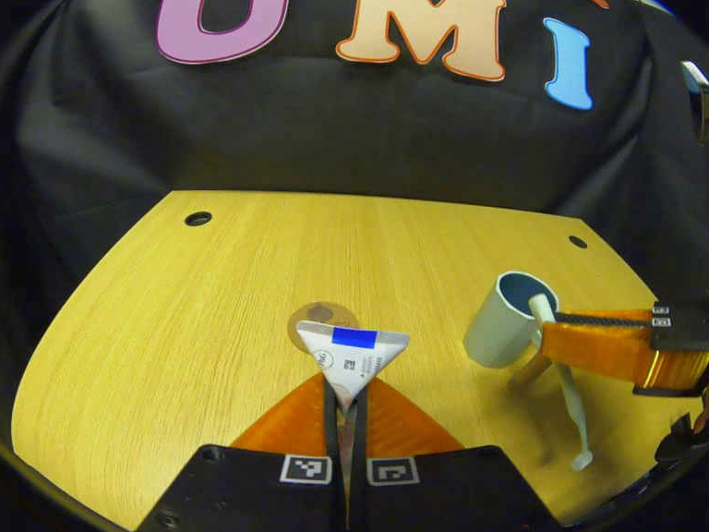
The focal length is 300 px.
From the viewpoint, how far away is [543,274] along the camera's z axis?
44.6 cm

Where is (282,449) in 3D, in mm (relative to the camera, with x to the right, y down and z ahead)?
(-23, 69, 78)

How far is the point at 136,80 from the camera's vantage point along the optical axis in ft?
1.122

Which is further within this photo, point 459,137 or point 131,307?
point 459,137

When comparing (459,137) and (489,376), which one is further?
(459,137)

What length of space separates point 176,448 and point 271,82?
0.612 m

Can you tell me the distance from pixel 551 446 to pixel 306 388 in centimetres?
27.4

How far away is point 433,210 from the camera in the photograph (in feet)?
1.979

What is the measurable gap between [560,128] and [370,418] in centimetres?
73.8

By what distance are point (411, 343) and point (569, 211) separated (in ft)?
2.288

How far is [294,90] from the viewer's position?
44.1 cm

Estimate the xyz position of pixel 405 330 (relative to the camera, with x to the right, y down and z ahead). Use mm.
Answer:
(58, 83, 324)

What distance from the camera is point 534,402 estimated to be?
0.245m

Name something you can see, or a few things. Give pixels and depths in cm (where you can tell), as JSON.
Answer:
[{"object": "toothbrush", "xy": [571, 397]}, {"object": "cup", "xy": [505, 320], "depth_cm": 24.4}, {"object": "bare light-wood desktop", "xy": [203, 306], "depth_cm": 32.8}]

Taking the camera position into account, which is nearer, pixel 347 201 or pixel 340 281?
pixel 340 281

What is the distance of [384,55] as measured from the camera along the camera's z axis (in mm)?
401

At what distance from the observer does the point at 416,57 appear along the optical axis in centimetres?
40.4

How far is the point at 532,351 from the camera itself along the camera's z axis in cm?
30.2
